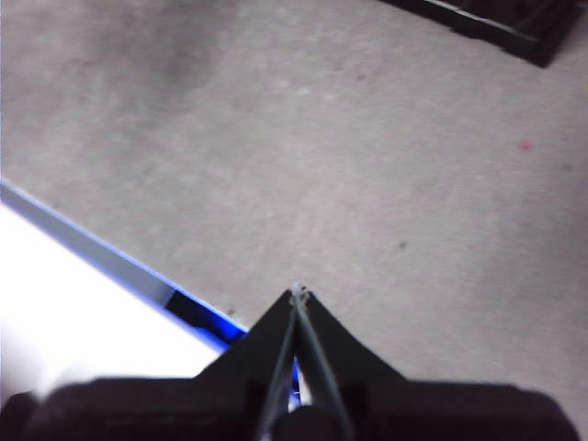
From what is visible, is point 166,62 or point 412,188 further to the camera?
point 166,62

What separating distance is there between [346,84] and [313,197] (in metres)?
0.115

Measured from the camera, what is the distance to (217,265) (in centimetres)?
38.4

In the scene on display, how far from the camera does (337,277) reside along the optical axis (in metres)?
0.363

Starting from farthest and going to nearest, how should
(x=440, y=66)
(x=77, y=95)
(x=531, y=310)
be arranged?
1. (x=77, y=95)
2. (x=440, y=66)
3. (x=531, y=310)

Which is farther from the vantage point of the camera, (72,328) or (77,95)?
(77,95)

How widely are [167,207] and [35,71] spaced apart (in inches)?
9.33

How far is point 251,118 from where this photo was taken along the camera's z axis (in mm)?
408

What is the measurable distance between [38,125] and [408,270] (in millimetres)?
415

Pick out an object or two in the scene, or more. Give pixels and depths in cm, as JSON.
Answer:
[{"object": "rack", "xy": [501, 22], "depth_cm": 36.1}]

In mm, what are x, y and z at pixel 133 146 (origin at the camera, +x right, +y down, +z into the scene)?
(-171, -74, 424)

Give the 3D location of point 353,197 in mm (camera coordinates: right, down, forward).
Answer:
(47, -20, 375)

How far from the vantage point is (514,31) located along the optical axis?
0.355 m

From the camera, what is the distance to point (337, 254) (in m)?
0.367

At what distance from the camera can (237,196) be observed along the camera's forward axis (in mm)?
395

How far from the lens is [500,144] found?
36.0 cm

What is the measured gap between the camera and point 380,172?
0.375m

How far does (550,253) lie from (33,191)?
493 mm
